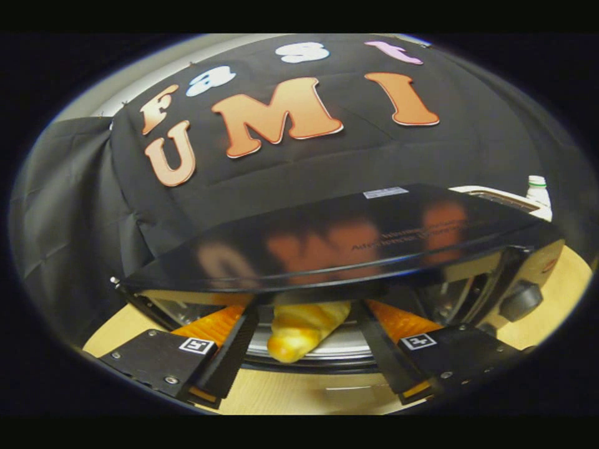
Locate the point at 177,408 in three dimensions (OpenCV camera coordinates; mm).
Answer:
(-38, 54, 33)

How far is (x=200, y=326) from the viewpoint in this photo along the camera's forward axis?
9.4cm

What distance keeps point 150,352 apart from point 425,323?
145mm

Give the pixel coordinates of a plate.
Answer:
(340, 348)

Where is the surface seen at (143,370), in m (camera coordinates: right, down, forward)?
(-0.061, 0.052, 0.044)

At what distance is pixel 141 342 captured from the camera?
6.1cm

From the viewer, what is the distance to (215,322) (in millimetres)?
100

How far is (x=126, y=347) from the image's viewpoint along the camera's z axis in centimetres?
5.3

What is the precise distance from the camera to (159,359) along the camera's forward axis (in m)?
0.05

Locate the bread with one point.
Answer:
(302, 329)

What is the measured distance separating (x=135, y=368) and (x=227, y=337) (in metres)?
0.05

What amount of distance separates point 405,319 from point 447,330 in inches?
1.21

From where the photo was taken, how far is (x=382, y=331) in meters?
0.09

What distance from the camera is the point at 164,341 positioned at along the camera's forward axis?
0.07 metres

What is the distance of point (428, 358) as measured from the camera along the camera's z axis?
57 millimetres
